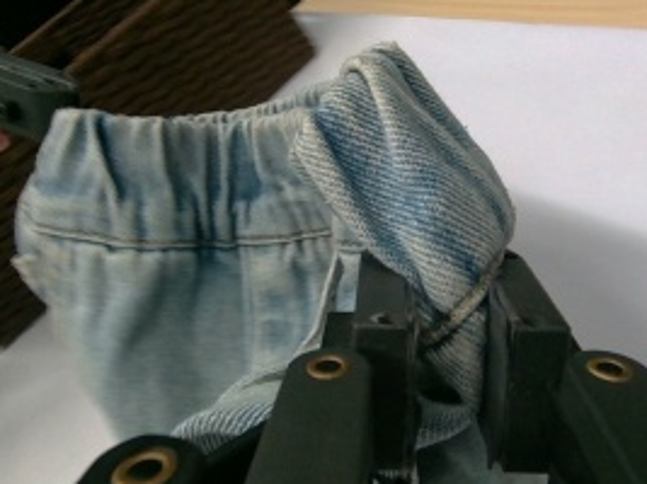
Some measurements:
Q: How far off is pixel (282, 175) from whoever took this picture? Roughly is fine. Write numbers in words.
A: one hundred seventy millimetres
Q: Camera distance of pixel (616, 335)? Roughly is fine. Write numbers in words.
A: one hundred ninety-five millimetres
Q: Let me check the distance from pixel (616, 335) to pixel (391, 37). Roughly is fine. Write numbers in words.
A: three hundred thirty-nine millimetres
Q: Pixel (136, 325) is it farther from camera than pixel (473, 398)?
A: yes
